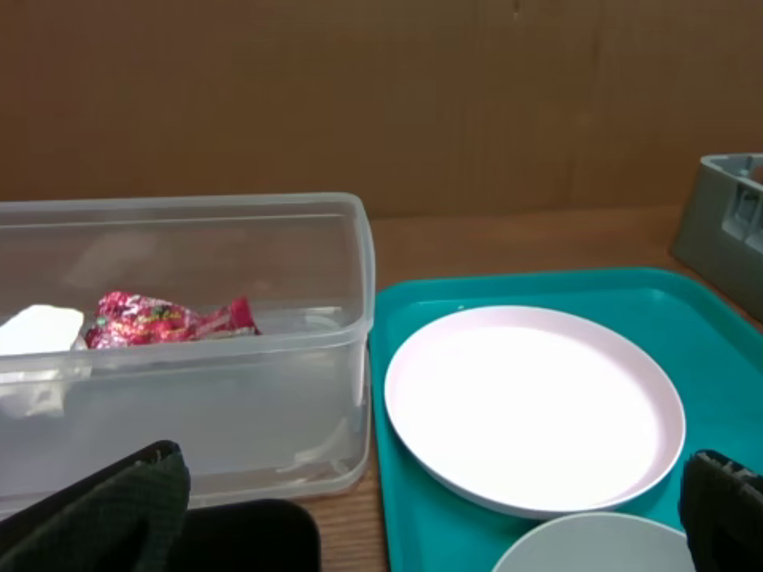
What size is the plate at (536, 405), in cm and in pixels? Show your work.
True size ≈ 18.0 cm
Edge pixels: (388, 413), (684, 413)
Apparent size = 684 − 388 = 296 px
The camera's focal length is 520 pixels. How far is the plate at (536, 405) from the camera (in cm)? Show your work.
Depth = focal length × true size ÷ apparent size = 520 × 18.0 ÷ 296 = 31.6 cm
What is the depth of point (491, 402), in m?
0.341
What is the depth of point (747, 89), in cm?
62.6
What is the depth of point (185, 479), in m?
0.096
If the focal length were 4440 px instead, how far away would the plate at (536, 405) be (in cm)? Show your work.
Depth = focal length × true size ÷ apparent size = 4440 × 18.0 ÷ 296 = 270.0 cm
